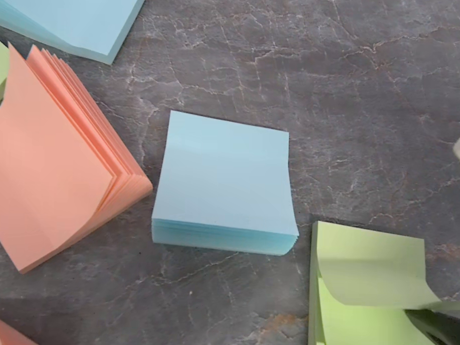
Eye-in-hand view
grip width for the blue page seen at (x=224, y=181): 75mm
